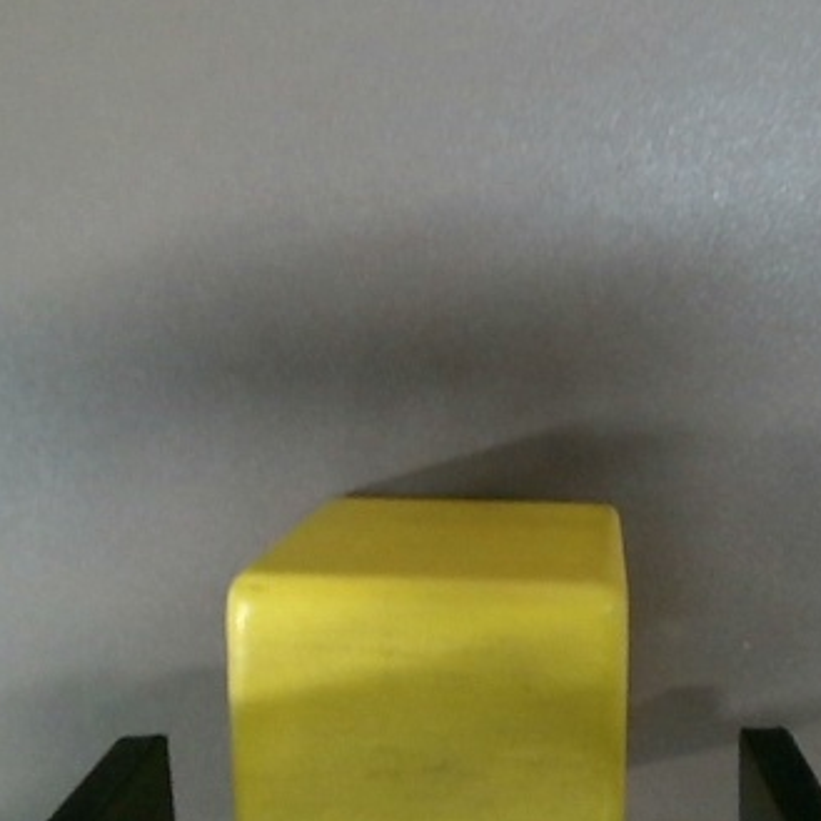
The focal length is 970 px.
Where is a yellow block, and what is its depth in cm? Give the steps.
Location: (427, 650)
Endpoints: (233, 728), (622, 728)
Size in the image = 622 - 233 = 389 px
Real size: about 5.3 cm
Depth = focal length * real size / size in the image = 970 * 5.3 / 389 = 13.2 cm
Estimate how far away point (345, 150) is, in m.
0.168
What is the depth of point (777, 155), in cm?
16.3
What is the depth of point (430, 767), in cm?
13.0
